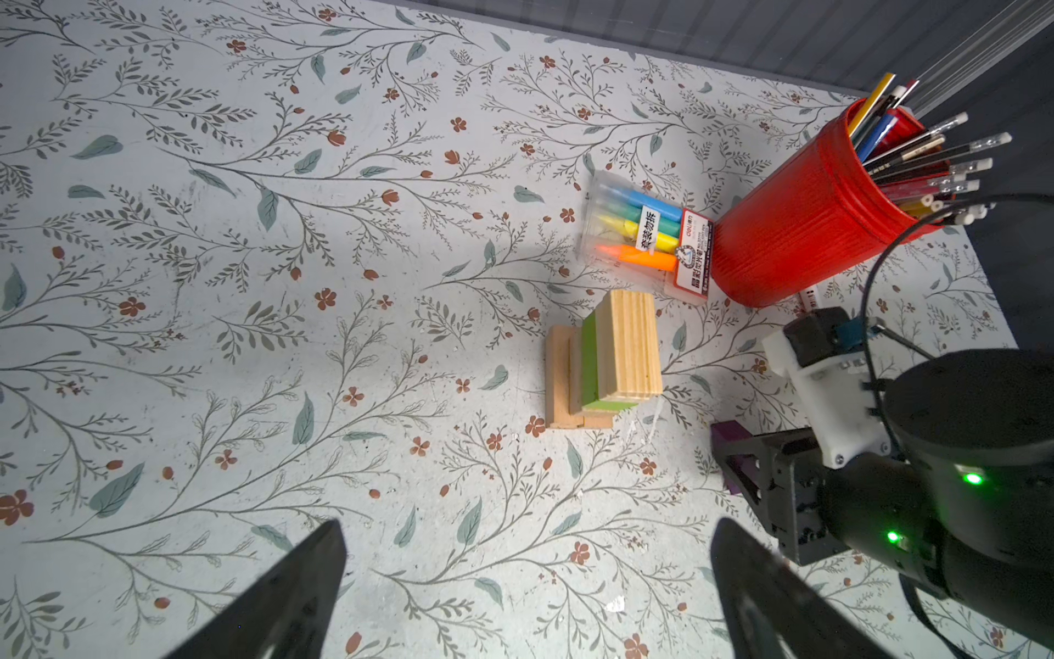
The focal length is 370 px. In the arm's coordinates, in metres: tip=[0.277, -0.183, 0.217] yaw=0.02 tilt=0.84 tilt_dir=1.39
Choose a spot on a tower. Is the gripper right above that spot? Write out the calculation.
Tower: at (627, 347)
Going straight down, the gripper lands at: (465, 501)
Gap right in the picture ~ 0.083 m
Gap up in the picture ~ 0.082 m
Picture right, in the arm's axes = (cos(yaw), sin(yaw)) = (cos(0.02), sin(0.02)) = (1.000, 0.020)
Picture up, in the arm's axes = (-sin(yaw), cos(yaw)) = (-0.020, 1.000)
Move = gap right * picture right + gap up * picture up = 0.083 * (1.000, 0.020) + 0.082 * (-0.020, 1.000) = (0.081, 0.084) m
Goal = tip + move = (0.277, -0.183) + (0.081, 0.084) = (0.358, -0.099) m
Distance to move = sqrt(0.081**2 + 0.084**2) = 0.117 m
Lined up (within 0.02 m)? 0.117 >= 0.02, so no
